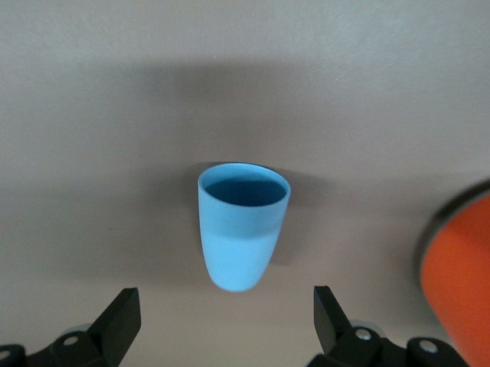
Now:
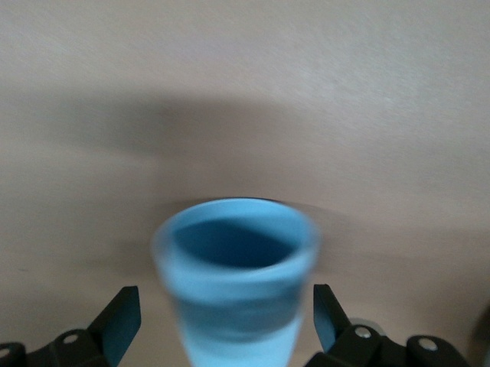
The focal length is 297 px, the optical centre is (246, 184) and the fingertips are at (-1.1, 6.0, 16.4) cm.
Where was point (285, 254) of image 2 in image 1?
[268, 203]
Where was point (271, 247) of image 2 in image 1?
[260, 200]
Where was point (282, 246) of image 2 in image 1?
[267, 200]
